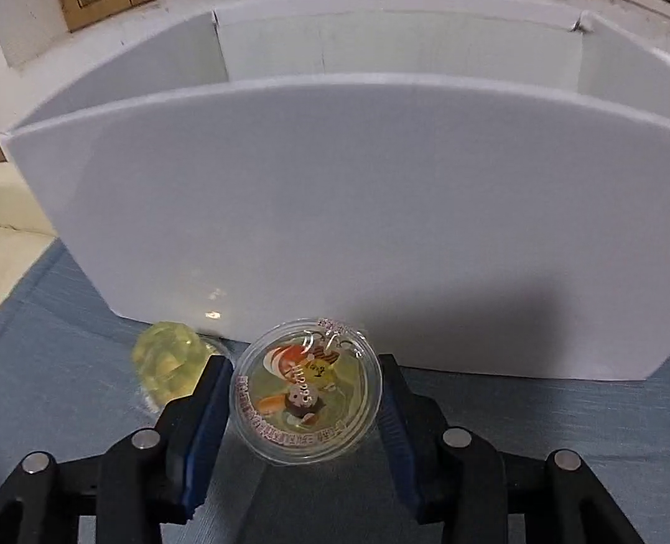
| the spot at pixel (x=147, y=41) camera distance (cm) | 18.0 |
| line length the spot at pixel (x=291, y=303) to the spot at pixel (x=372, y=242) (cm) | 4.5 |
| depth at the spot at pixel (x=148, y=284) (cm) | 14.8 |
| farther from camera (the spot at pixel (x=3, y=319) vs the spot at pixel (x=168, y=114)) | spot at pixel (x=3, y=319) |
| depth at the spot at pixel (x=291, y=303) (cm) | 13.6 |
